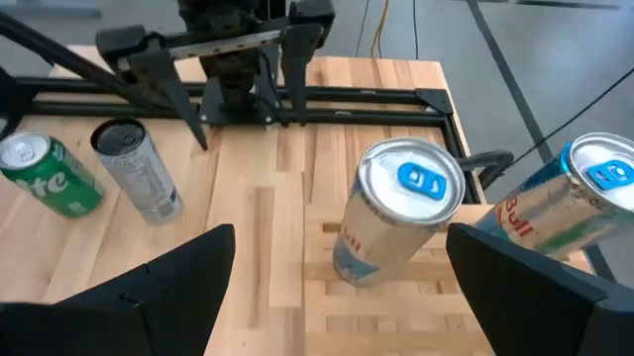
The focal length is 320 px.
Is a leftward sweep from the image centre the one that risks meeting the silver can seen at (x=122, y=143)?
Yes
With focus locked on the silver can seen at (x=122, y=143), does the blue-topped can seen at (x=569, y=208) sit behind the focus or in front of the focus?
In front of the focus
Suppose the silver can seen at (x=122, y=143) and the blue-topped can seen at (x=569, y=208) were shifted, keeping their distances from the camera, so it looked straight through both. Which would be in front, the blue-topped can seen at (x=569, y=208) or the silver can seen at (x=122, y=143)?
The blue-topped can
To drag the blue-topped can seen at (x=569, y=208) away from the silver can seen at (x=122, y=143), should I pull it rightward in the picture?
Yes
